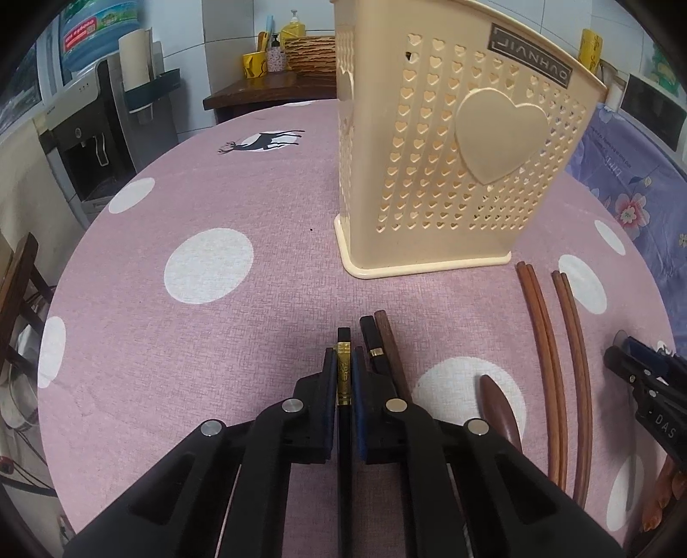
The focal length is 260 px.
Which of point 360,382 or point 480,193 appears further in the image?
point 480,193

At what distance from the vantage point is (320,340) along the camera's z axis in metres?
0.14

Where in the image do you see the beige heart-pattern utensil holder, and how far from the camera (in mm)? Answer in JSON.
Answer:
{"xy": [451, 150], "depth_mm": 95}

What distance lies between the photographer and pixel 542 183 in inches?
4.43

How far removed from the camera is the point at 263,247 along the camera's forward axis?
6.83 inches

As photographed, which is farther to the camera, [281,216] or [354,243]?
[281,216]

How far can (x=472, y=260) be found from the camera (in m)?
0.17

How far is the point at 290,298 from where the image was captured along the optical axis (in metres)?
0.15

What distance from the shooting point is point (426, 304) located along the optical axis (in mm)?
151

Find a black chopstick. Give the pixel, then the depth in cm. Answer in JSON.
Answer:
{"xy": [344, 337], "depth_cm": 13.3}

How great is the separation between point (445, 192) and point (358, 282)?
7.4cm

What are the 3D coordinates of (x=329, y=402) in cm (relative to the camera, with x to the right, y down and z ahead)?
(-0.5, 3.7, 7.9)

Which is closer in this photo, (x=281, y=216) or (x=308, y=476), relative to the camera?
(x=308, y=476)

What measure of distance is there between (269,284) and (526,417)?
173 mm

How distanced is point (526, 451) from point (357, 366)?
0.11 metres

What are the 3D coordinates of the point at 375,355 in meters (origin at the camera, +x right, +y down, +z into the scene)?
(0.015, 0.033, 0.125)

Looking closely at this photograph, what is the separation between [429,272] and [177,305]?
0.16m

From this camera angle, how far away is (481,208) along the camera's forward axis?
0.418ft

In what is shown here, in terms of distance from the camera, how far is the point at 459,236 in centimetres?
14.5
